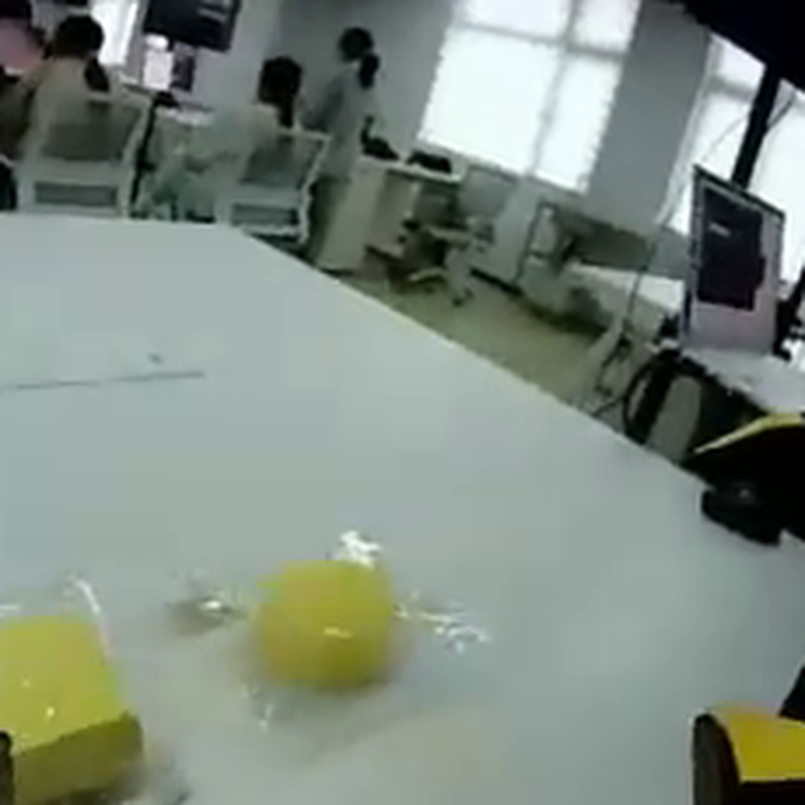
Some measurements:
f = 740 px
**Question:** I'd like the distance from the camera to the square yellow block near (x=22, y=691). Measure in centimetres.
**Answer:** approximately 25.8 cm

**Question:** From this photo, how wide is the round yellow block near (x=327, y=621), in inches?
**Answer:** approximately 3.0 in

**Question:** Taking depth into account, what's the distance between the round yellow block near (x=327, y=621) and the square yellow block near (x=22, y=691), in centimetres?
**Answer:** approximately 16.0 cm

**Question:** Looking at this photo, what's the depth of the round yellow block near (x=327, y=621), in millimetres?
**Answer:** approximately 365 mm

